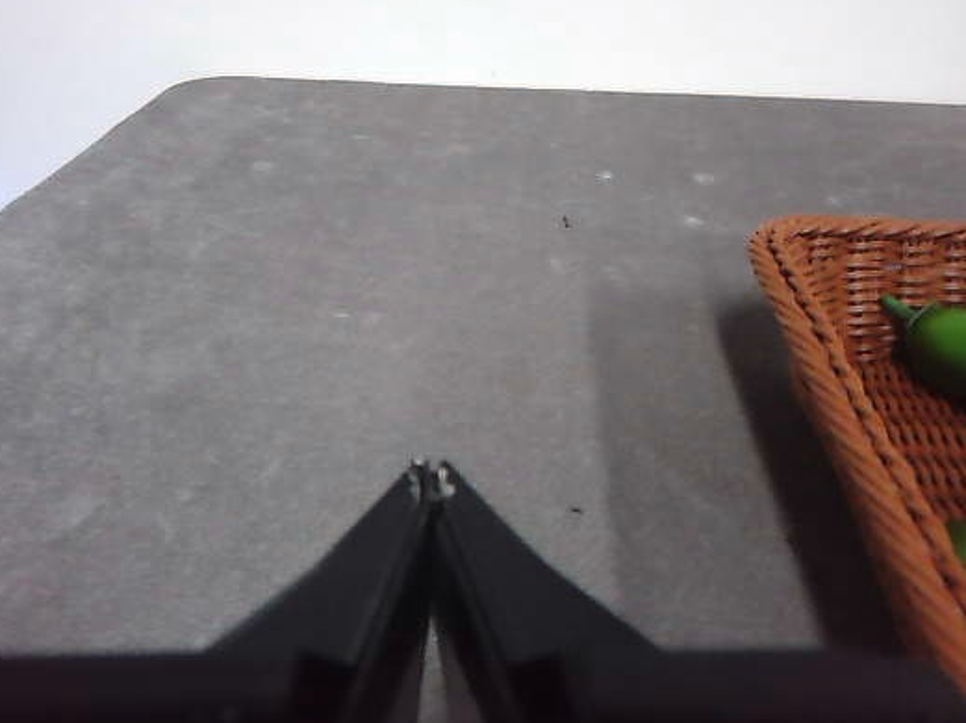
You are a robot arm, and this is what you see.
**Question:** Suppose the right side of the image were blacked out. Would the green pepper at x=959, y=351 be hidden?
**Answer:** yes

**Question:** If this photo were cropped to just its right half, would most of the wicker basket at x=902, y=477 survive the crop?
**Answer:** yes

